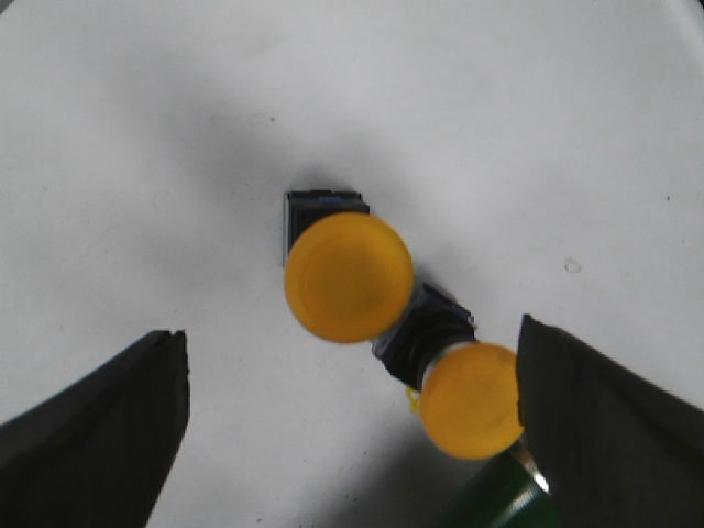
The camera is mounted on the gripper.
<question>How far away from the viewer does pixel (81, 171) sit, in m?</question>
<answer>0.207 m</answer>
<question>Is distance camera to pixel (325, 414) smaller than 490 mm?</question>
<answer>yes</answer>
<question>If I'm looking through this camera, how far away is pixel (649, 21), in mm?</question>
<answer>240 mm</answer>
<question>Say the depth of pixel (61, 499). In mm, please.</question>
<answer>67 mm</answer>
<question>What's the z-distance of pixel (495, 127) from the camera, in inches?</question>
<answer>9.3 in</answer>
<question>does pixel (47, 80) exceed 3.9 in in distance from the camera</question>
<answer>yes</answer>
